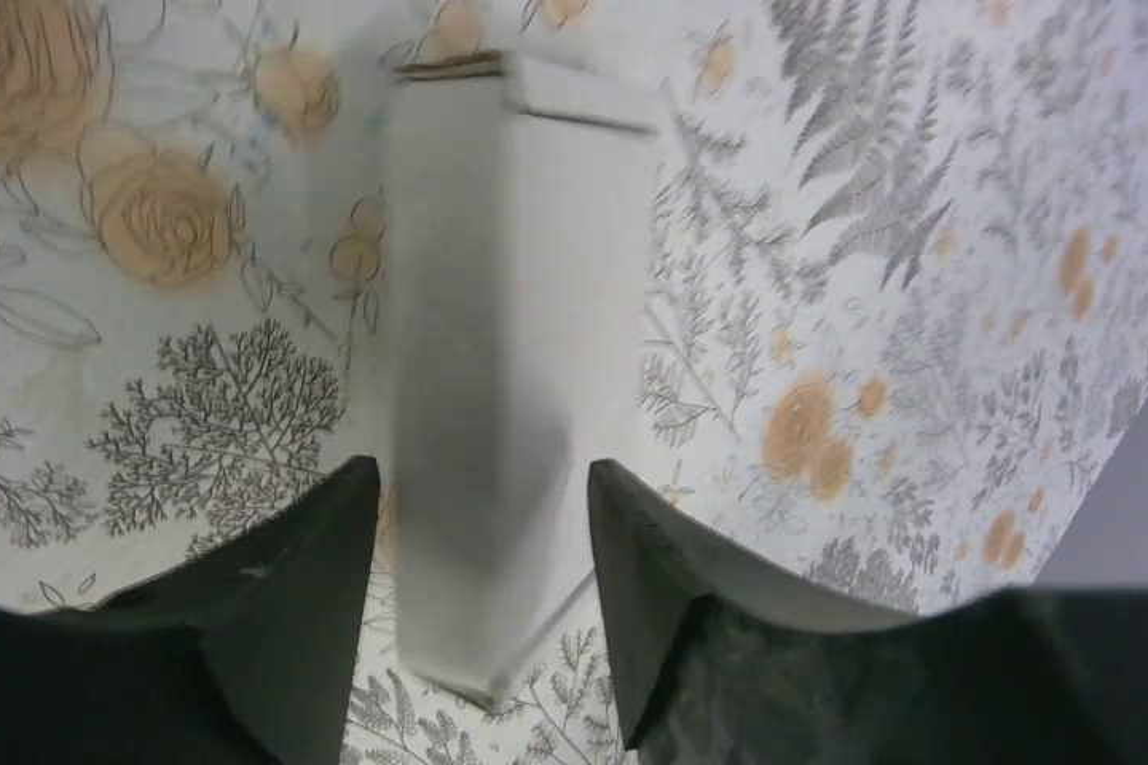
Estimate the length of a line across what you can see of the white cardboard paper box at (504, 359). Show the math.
Real size ≈ 12.8 cm
Opposite edges: (477, 698), (529, 60)
Size in pixels = √((529 - 477)² + (698 - 60)²) = 640 px
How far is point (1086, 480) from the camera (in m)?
0.54
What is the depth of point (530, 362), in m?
0.14
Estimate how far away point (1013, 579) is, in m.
0.50
